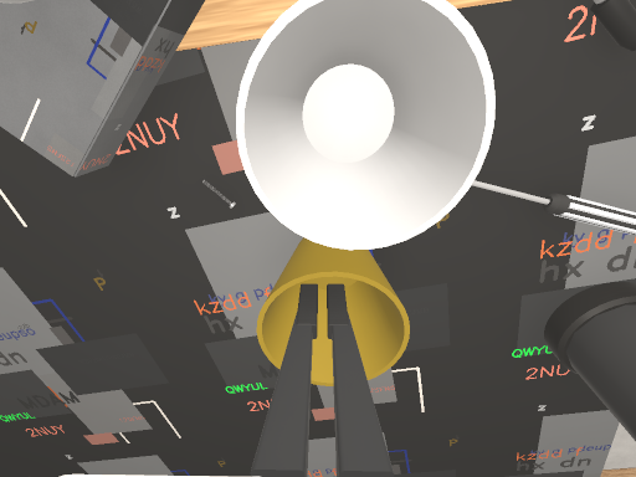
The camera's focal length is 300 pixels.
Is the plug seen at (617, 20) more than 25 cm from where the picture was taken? no
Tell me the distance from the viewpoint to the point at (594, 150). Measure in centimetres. 19.7 cm
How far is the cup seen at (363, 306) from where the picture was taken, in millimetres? 222 mm
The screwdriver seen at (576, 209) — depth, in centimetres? 20.0 cm
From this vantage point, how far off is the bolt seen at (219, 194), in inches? 8.5 in
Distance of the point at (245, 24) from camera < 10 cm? no
